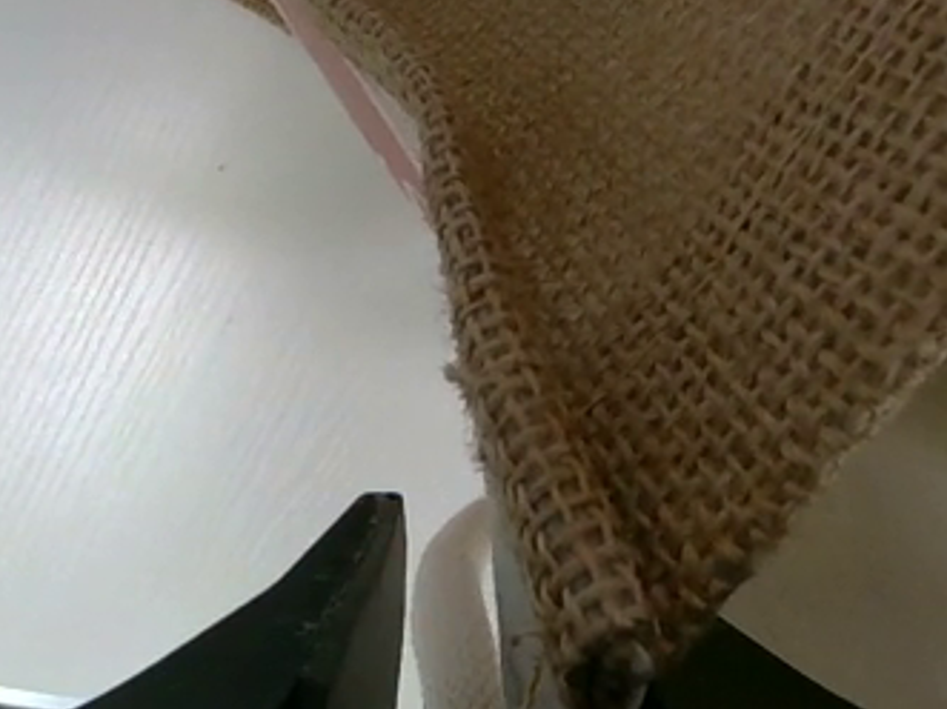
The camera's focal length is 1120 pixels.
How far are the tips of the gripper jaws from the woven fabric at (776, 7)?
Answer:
7.9 cm
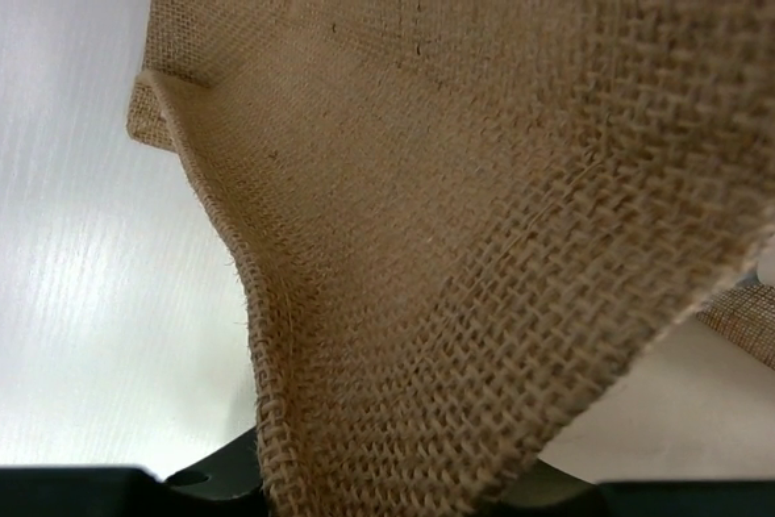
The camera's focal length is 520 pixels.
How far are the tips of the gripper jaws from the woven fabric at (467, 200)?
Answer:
7.1 cm
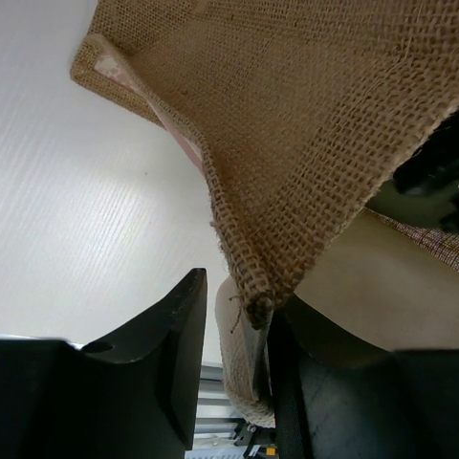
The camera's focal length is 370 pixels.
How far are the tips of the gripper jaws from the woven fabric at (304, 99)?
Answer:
7.3 cm
